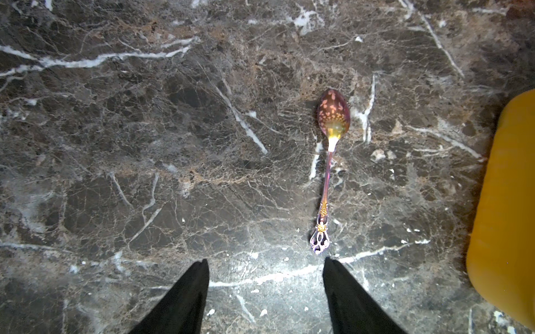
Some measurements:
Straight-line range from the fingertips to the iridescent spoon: 0.156 metres.
